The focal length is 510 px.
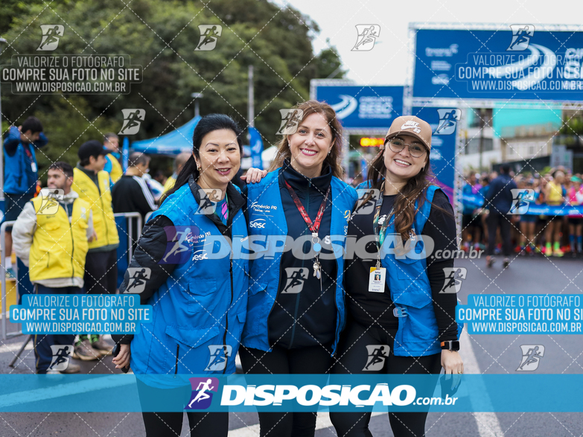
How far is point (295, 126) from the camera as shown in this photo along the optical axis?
2.72m

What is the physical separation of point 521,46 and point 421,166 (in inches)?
227

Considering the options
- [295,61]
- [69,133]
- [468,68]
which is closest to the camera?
[468,68]

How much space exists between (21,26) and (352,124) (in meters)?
11.0

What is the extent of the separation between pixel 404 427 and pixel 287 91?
33266 millimetres

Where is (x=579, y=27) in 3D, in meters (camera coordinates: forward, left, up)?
(7.67, -4.36, 2.88)

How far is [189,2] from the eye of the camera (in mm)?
33544

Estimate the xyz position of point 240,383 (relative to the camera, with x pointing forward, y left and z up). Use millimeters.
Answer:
(3180, 312, -1015)

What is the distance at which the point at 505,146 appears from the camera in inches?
1975

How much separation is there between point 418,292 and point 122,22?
84.4 ft

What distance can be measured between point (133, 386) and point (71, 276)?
1.09m

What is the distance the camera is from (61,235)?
4506mm

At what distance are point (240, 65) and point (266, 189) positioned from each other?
29.8m

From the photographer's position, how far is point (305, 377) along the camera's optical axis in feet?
8.72

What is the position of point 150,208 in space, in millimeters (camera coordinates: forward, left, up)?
(6828, 1853, 138)

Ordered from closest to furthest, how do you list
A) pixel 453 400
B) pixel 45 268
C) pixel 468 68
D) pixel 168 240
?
pixel 168 240
pixel 453 400
pixel 45 268
pixel 468 68

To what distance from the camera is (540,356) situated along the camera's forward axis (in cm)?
465

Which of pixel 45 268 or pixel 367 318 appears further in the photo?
pixel 45 268

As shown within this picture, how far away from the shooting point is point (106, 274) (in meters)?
5.27

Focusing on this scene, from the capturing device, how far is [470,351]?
541 centimetres

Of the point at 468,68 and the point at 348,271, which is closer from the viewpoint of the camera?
the point at 348,271

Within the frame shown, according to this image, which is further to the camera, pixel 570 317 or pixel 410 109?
pixel 410 109

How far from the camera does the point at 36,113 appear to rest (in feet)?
67.2
